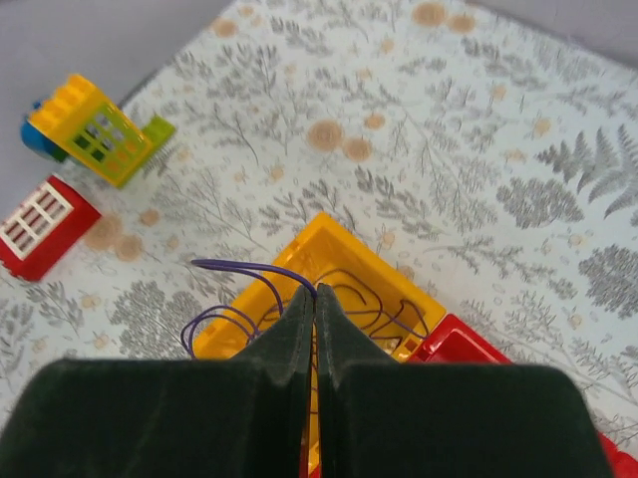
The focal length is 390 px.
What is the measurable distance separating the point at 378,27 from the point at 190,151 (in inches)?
10.56

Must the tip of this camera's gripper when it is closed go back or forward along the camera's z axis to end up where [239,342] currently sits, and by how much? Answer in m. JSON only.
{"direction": "forward", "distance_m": 0.158}

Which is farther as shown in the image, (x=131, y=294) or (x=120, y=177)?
(x=120, y=177)

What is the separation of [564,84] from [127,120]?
0.453 meters

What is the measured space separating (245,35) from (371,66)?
17.4 cm

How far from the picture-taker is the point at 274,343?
88mm

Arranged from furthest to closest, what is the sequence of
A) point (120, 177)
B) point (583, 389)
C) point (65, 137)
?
point (120, 177)
point (65, 137)
point (583, 389)

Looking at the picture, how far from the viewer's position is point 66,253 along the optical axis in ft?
1.394

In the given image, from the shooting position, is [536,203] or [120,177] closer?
[536,203]

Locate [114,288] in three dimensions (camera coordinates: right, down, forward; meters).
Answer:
(-0.211, 0.046, 0.401)

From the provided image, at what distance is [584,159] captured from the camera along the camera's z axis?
1.211ft

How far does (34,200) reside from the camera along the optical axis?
0.417 metres

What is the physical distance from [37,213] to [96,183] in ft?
0.227

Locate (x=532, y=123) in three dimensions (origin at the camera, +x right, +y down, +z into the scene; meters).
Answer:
(0.215, -0.120, 0.391)

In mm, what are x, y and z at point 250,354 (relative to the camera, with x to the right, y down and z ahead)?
(-14, 23, 81)

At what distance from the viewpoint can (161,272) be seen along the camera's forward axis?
398 mm

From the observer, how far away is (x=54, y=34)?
1.443ft

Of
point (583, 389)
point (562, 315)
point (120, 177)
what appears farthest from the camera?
point (120, 177)

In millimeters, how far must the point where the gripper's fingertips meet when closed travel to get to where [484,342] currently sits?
158

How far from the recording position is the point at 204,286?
1.265ft

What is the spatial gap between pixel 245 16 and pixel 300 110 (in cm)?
17.9

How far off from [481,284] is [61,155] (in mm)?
444

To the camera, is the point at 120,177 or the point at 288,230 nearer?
the point at 288,230

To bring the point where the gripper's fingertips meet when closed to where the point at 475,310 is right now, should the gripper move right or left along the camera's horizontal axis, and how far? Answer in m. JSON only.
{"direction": "right", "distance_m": 0.136}

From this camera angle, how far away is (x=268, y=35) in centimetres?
49.1

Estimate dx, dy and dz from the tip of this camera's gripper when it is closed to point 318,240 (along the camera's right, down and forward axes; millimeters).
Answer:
(1, -21, 157)

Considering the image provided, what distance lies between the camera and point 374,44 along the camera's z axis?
45.8 cm
